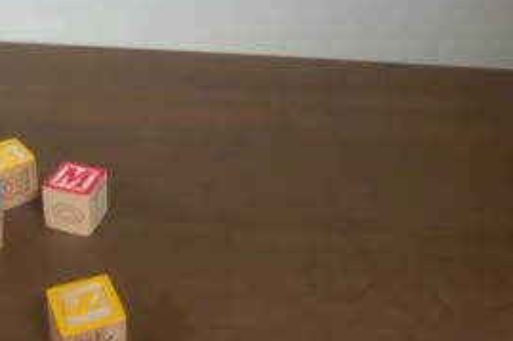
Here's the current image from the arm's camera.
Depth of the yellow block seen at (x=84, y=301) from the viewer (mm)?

287 mm

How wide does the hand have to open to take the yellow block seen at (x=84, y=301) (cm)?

3.1 cm

